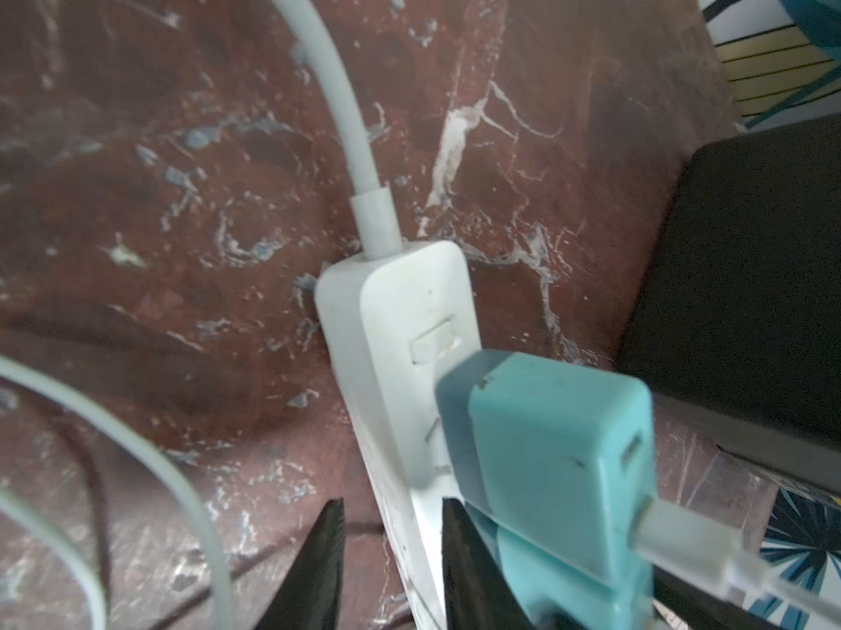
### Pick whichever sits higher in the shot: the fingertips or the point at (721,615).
In the shot, the fingertips appear higher than the point at (721,615).

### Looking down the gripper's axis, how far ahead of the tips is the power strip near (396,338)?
The power strip near (396,338): 0.7 in.

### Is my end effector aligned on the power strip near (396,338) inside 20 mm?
No.

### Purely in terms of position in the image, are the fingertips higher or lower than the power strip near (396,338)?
The fingertips are lower in the image.

